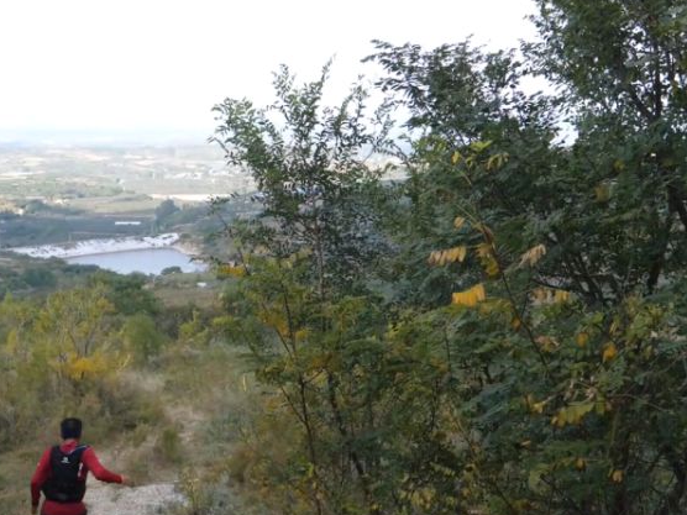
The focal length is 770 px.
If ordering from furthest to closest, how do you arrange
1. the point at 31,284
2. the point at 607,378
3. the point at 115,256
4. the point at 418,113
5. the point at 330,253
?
the point at 115,256 > the point at 31,284 > the point at 330,253 > the point at 418,113 > the point at 607,378

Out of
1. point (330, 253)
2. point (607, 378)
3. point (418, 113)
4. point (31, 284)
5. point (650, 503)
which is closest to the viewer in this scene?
point (607, 378)

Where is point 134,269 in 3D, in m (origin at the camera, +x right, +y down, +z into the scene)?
(-13.65, 0.80, 49.08)

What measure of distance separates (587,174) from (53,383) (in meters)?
11.2

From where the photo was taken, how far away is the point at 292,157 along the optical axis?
725cm

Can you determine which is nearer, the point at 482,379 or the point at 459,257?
the point at 459,257

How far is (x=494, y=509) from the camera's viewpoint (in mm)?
4438

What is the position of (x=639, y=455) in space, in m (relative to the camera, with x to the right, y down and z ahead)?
(1.48, 1.01, 4.09)

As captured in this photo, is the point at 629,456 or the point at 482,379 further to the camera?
the point at 482,379

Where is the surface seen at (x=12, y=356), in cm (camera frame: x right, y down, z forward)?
(-667, 199, 1486)

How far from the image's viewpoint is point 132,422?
13.1 meters

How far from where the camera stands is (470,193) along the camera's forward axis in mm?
4950

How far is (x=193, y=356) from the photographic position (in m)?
18.7

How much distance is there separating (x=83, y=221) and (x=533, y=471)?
76.9 metres

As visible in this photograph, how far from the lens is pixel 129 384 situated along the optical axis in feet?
47.2

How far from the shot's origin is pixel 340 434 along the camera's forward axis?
20.7ft

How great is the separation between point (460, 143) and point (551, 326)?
1667 mm

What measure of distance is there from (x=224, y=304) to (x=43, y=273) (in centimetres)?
4062

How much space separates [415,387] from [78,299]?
36.3ft

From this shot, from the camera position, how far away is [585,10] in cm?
497

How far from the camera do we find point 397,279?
240 inches

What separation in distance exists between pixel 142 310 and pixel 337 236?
64.2 feet
